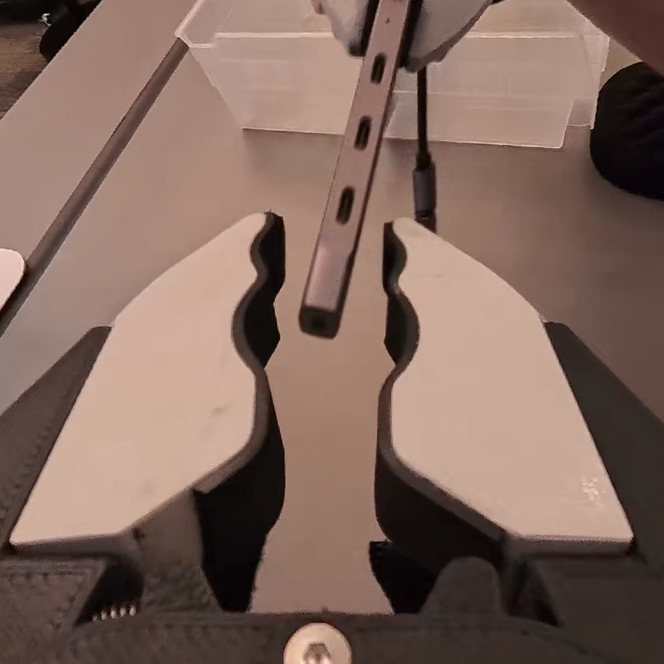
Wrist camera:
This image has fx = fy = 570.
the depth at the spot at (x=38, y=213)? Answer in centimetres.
49 centimetres
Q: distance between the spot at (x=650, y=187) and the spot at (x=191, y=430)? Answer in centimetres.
37 centimetres
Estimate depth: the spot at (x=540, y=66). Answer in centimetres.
33 centimetres
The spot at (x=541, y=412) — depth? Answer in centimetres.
8 centimetres
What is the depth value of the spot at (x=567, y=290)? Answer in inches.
14 inches
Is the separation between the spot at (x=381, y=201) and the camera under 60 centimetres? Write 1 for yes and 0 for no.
1
